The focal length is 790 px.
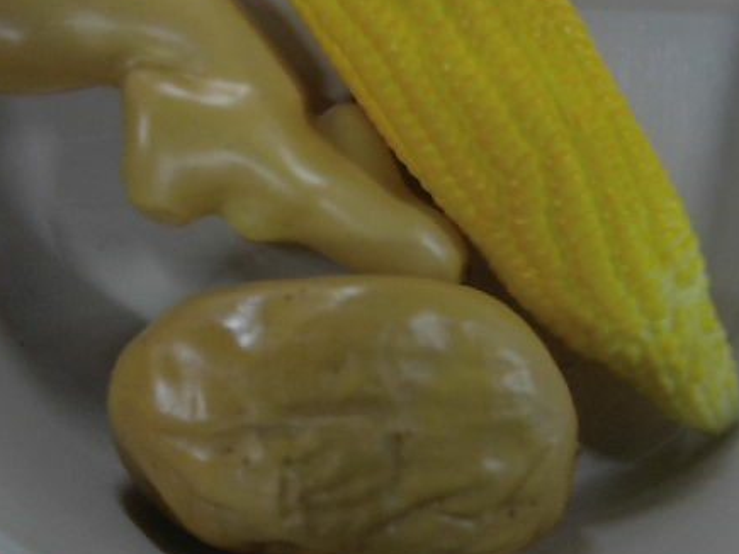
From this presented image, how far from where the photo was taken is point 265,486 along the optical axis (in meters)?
0.12

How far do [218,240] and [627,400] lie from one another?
0.10 m

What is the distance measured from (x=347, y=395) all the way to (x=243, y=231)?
5.4cm

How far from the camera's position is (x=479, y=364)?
13.4 centimetres

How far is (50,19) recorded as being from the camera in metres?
0.16

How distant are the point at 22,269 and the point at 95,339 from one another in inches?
0.91

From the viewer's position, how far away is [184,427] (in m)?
0.13

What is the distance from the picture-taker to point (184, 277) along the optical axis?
18.4 centimetres

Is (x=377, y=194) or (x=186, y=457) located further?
(x=377, y=194)

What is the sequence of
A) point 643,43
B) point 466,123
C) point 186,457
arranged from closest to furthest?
1. point 186,457
2. point 466,123
3. point 643,43

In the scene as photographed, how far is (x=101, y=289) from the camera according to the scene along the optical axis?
0.18m

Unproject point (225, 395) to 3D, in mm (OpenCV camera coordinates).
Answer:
(-23, 19, 128)

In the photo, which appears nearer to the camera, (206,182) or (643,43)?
(206,182)

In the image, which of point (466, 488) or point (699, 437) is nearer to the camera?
point (466, 488)

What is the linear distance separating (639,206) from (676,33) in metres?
0.07

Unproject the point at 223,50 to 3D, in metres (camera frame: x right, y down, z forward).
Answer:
(-0.031, -0.048, 0.167)

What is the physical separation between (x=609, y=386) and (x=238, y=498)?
0.307ft

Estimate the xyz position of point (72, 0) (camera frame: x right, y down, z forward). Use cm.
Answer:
(-6.1, -5.7, 16.1)

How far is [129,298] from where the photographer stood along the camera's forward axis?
0.604 ft

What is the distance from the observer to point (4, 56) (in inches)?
6.34

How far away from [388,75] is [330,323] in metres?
0.06

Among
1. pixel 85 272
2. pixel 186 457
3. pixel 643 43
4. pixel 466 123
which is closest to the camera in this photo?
pixel 186 457

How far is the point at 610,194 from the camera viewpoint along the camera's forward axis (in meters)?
0.16
